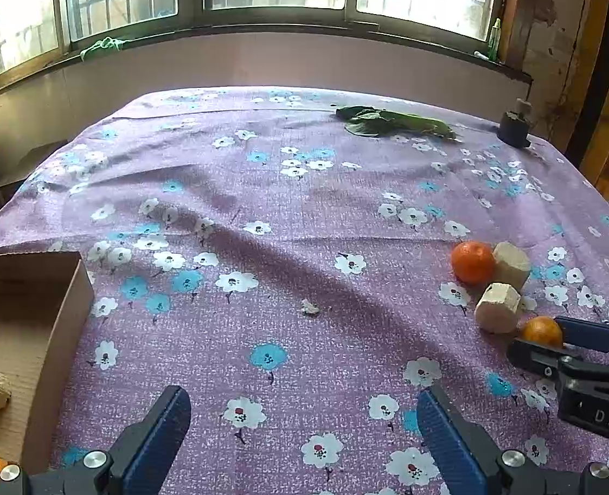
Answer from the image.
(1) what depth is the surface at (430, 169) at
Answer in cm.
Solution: 38 centimeters or so.
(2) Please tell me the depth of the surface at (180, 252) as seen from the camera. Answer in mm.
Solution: Depth: 247 millimeters.
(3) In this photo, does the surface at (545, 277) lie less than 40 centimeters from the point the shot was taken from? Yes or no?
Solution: yes
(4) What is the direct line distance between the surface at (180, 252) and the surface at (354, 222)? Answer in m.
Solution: It's about 0.14 meters.
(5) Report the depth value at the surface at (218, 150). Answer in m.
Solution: Close to 0.38 meters.
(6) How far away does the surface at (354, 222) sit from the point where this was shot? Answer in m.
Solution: The depth is 0.28 meters.
